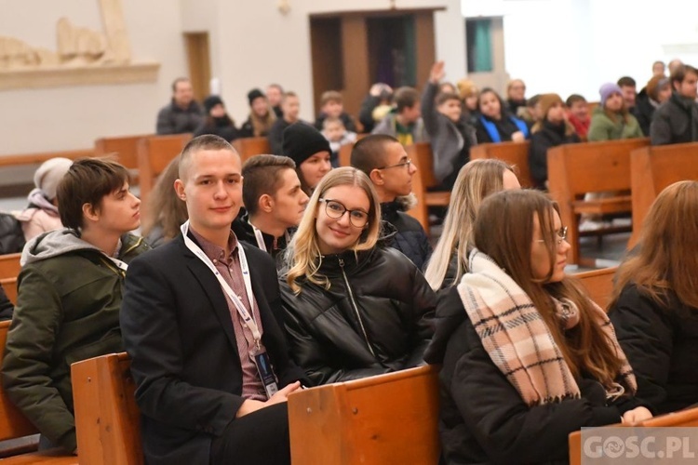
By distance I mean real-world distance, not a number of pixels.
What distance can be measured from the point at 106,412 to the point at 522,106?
39.6 ft

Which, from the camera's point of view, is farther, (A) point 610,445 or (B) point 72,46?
(B) point 72,46

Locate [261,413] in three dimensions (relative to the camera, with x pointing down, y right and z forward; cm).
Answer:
(50, -24, 323)

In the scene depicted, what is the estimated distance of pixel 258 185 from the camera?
14.9 feet

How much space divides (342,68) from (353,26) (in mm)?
680

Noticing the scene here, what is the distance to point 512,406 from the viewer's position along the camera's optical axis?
2.90 m

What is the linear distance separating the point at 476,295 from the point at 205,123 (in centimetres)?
1106

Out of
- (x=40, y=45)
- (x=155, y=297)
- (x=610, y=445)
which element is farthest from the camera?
(x=40, y=45)

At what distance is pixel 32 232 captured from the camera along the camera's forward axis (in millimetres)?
6258

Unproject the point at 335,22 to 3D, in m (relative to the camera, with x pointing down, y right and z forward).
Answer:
(-3.25, -0.21, 17.97)

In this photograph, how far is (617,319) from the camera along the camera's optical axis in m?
3.64

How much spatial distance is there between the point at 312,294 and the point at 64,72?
13552 mm

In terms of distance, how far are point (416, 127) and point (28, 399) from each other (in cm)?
767

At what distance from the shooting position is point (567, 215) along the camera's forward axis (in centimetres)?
884

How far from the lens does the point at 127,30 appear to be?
55.6ft

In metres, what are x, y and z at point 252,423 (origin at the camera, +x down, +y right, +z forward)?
(0.53, -0.27, 3.21)

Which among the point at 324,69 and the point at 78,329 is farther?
the point at 324,69

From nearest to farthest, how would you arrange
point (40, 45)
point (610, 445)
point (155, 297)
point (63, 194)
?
point (610, 445), point (155, 297), point (63, 194), point (40, 45)

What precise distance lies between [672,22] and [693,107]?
8905mm

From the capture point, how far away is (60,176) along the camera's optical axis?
229 inches

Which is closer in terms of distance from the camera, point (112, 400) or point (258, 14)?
point (112, 400)

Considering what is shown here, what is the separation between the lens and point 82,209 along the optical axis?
3920 mm

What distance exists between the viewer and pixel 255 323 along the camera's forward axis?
342 centimetres
